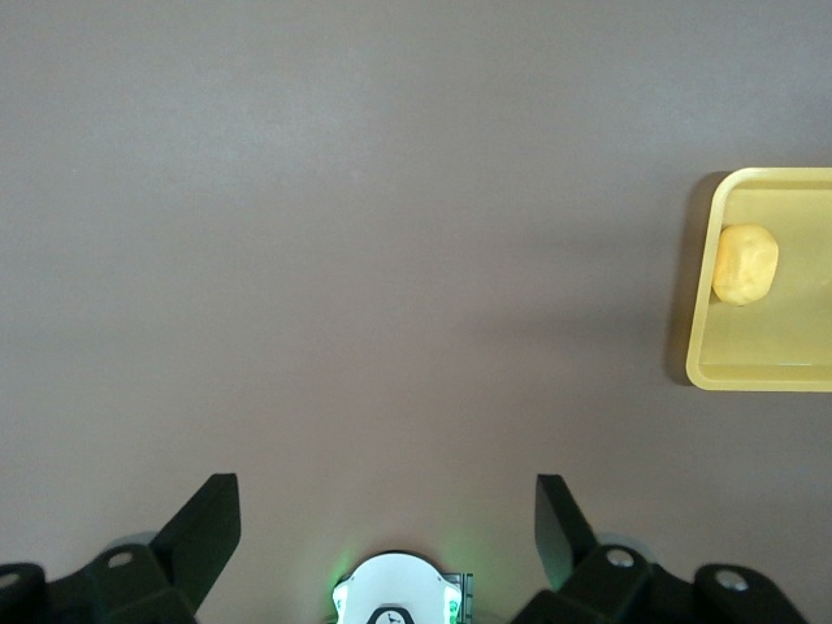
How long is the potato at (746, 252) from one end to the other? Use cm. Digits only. 8.8
